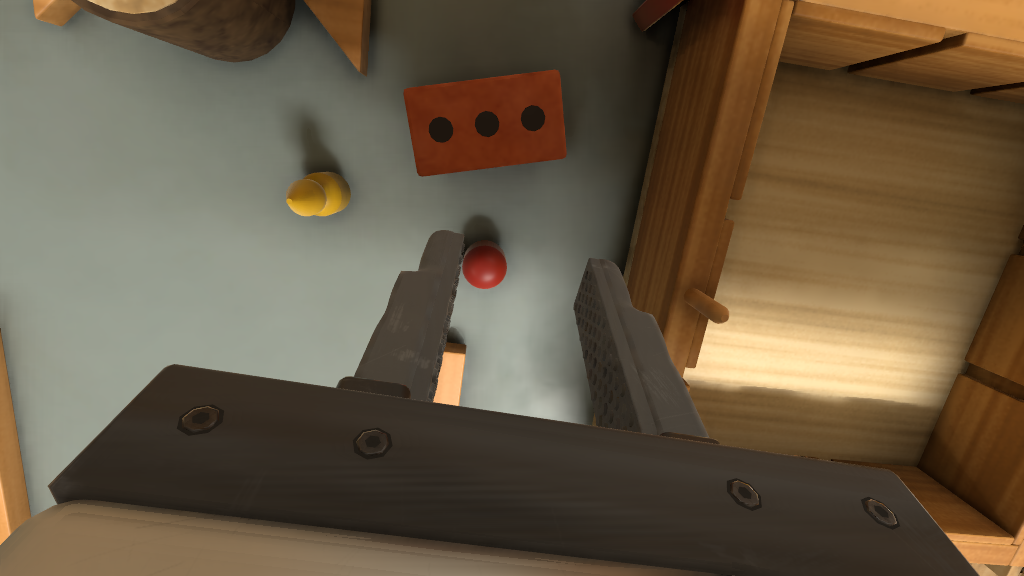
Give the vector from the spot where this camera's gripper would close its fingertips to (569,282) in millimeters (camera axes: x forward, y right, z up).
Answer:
(69, 25, -3)

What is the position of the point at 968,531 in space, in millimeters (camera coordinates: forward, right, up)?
(205, 206, -110)

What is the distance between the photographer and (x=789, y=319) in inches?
8.84

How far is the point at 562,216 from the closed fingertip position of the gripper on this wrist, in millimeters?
69

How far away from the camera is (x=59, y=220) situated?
20.2 centimetres

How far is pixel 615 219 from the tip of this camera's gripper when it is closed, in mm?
81

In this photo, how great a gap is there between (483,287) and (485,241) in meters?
0.023

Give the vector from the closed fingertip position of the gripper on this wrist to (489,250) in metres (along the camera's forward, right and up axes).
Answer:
(0.046, -0.013, 0.011)

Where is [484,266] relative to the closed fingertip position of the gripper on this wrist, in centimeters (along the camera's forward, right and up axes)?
(4.3, -1.5, 0.4)

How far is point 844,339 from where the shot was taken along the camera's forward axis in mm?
229

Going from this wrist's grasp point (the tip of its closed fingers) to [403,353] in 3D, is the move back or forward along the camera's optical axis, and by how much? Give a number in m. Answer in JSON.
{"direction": "back", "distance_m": 0.062}

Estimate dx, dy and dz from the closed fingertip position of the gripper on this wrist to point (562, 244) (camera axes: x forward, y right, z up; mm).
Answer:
(64, 21, 15)

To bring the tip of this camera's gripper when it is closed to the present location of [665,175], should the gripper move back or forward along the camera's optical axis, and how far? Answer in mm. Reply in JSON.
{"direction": "forward", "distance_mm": 32}

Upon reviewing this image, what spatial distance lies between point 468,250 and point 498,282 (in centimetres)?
2.1

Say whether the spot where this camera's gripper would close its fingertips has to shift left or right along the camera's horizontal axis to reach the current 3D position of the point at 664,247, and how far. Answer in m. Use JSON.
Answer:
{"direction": "right", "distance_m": 0.056}

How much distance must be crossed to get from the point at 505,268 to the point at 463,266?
0.019m

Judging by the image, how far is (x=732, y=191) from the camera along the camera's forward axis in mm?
156

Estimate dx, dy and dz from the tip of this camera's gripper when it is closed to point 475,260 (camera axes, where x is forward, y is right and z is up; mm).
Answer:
(44, -19, 6)

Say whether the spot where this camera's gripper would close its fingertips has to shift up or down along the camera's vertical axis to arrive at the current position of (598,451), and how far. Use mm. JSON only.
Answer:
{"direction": "down", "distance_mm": 29}

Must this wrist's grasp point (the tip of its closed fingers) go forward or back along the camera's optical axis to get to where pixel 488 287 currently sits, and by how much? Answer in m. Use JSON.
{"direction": "forward", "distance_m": 0.049}
